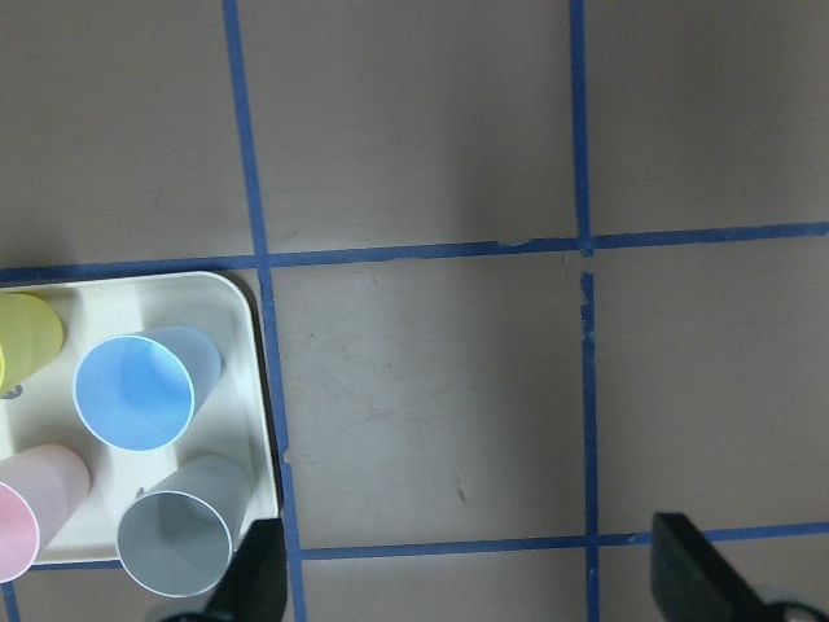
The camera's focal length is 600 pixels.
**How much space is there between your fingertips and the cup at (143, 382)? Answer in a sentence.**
Distance from the claw tips to the cup at (143, 382) is estimated at 35.5 centimeters.

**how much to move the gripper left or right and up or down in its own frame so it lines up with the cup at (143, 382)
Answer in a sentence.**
To center the cup at (143, 382) on the tool axis, the gripper moves 21.7 centimeters left and 2.6 centimeters down.

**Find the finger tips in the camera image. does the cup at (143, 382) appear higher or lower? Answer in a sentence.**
In the camera image, the cup at (143, 382) appears higher than the finger tips.

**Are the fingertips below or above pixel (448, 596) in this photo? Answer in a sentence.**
In the photo, the fingertips are above pixel (448, 596).

